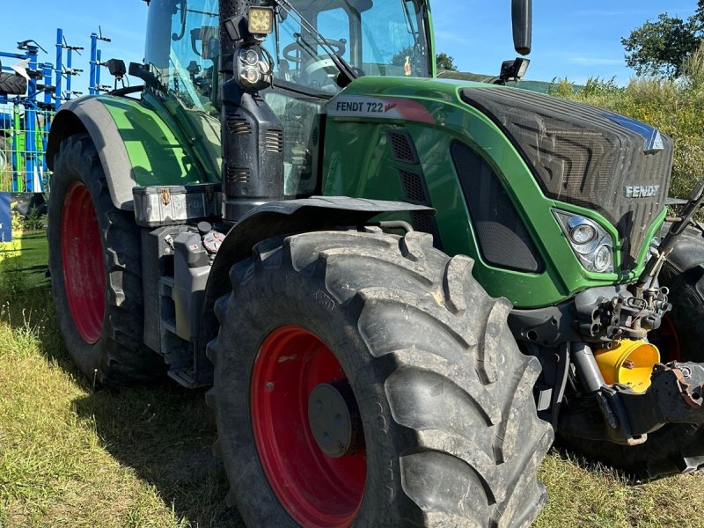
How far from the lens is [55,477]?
303 cm

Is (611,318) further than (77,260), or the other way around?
(77,260)

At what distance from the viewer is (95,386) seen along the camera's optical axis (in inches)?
158

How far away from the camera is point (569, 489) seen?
3.05 m

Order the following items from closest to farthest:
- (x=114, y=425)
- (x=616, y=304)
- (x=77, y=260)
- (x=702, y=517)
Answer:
(x=616, y=304) → (x=702, y=517) → (x=114, y=425) → (x=77, y=260)

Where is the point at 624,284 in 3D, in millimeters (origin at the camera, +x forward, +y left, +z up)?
(2541, -1047, -79)

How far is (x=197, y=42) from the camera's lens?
12.3 ft

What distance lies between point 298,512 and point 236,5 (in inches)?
83.6

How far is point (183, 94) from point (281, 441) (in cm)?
222

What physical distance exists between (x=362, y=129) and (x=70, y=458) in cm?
207

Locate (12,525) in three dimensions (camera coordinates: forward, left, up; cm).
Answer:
(269, 138, -107)

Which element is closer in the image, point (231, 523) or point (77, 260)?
point (231, 523)

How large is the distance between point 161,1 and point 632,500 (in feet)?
12.5

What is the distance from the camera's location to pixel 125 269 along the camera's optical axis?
3.63 meters

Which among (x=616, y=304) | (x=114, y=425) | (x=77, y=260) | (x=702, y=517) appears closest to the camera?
(x=616, y=304)

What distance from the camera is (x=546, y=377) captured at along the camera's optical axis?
8.16ft

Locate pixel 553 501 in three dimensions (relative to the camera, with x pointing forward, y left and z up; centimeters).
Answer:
(294, -89, -105)

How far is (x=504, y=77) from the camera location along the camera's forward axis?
388 cm

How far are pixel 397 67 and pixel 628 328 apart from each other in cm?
207

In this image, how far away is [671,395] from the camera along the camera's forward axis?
216 centimetres

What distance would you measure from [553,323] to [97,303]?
3242 mm

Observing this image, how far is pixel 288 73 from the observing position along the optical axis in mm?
3277

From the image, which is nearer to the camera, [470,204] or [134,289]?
[470,204]
